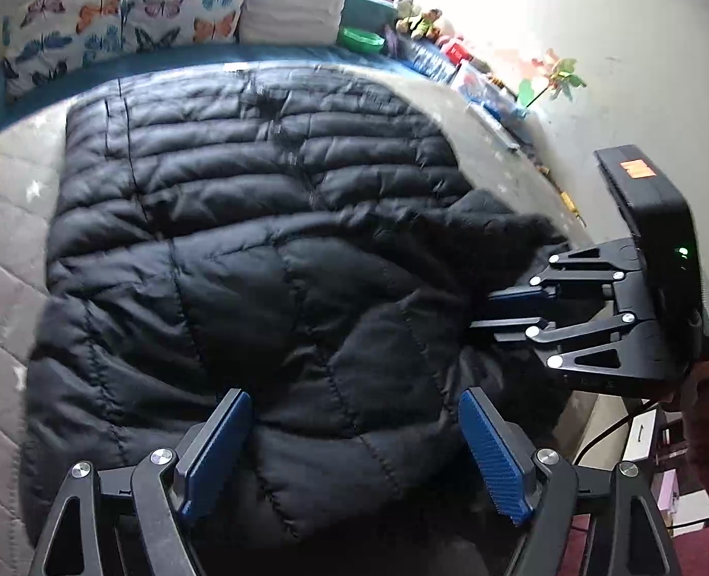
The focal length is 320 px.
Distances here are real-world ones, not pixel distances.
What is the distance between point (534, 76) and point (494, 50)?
34.8cm

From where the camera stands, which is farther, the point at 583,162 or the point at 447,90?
the point at 583,162

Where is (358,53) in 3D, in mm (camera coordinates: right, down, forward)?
(24, -1543, 1681)

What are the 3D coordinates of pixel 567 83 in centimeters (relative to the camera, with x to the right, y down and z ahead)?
(127.4, -126.8, 131.3)

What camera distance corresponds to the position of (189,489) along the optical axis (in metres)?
0.061

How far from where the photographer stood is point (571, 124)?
1.470 m

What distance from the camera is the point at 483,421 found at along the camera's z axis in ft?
0.313

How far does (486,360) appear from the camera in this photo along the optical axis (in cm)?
19.6

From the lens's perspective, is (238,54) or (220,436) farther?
(238,54)

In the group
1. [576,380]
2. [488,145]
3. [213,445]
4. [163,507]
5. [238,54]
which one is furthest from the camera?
[238,54]

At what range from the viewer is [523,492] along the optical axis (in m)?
0.061

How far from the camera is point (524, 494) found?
0.061m

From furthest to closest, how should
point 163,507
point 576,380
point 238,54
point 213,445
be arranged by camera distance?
point 238,54, point 576,380, point 213,445, point 163,507

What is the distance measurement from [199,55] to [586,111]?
2169mm

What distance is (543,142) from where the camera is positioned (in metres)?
1.687

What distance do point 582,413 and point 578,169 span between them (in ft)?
6.317

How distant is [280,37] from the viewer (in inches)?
54.45

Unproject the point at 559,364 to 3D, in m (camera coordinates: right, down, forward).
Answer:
(0.123, 0.044, 0.159)

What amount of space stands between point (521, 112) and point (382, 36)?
1112 millimetres

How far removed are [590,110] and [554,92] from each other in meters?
0.260

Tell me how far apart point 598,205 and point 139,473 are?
2.295 m

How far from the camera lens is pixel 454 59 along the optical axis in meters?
1.734

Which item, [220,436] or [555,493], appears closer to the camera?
[555,493]
